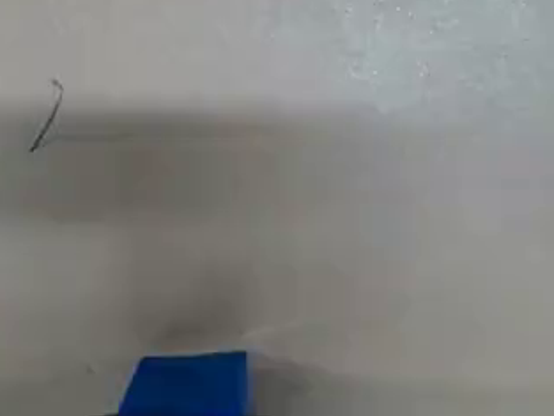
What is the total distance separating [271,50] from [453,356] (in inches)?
3.80

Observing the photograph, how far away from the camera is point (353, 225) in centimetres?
18.6

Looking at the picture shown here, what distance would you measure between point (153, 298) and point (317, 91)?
0.236ft

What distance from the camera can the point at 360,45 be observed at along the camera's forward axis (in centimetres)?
17.8

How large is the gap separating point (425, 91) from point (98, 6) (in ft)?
0.289

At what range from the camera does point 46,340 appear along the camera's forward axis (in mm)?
190

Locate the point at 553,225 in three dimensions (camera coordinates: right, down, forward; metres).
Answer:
(0.072, 0.005, 0.187)

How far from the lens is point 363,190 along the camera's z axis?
184 mm

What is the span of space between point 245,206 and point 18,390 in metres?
0.085

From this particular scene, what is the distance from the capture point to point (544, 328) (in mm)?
191

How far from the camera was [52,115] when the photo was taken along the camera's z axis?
0.591 feet

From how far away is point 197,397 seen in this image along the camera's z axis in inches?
6.50

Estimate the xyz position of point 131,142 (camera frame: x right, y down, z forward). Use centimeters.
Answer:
(-3.9, -1.8, 18.2)

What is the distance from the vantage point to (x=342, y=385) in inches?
7.60

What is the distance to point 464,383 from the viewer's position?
19.3 cm

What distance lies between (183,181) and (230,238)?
0.066ft

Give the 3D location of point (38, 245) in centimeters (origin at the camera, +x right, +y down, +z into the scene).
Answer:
(-6.6, 1.0, 18.5)

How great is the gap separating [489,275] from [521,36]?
6.3 cm
